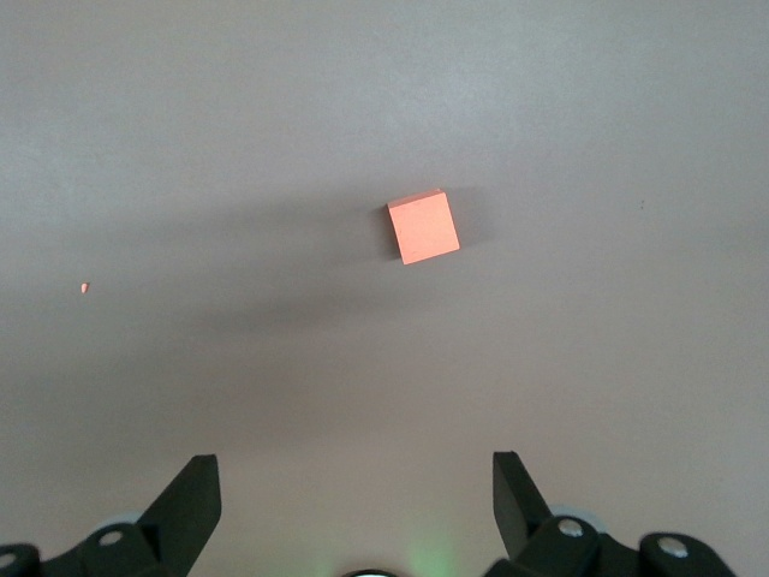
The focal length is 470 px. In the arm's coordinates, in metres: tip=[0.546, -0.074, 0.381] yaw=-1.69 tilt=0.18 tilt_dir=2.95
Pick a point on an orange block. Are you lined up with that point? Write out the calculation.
Orange block: at (424, 227)
Spot straight below the gripper: (378, 245)
Offset right in the image ≈ 0.048 m
Offset up in the image ≈ 0.030 m
Image right, in the arm's axes = (cos(yaw), sin(yaw)) = (cos(-1.69), sin(-1.69)) = (-0.119, -0.993)
Image up, in the arm's axes = (-sin(yaw), cos(yaw)) = (0.993, -0.119)
Move = offset right × image right + offset up × image up = 0.048 × (-0.119, -0.993) + 0.030 × (0.993, -0.119) = (0.024, -0.051) m
Target = tip + move = (0.546, -0.074) + (0.024, -0.051) = (0.570, -0.125) m
Length of the move = √(0.024² + (-0.051)²) = 0.056 m
Lined up (within 0.02 m)? 0.056 ≥ 0.02, so no
